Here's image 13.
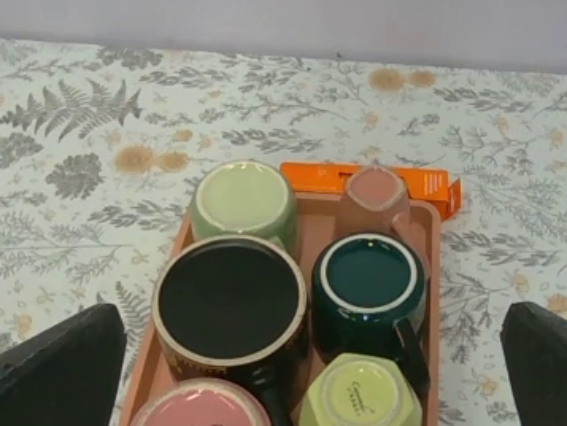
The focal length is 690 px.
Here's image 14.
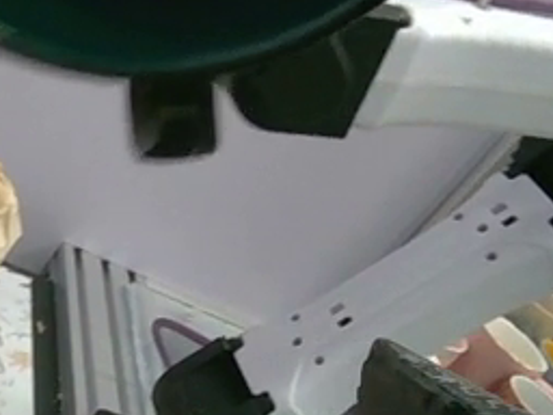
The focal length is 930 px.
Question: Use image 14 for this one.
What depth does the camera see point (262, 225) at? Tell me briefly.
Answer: I'd say 898mm.

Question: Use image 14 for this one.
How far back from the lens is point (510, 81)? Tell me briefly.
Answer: Approximately 439mm.

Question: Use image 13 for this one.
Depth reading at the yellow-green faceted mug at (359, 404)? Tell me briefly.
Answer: The depth is 402mm.

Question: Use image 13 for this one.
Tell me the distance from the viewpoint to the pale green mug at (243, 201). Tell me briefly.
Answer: I'd estimate 535mm.

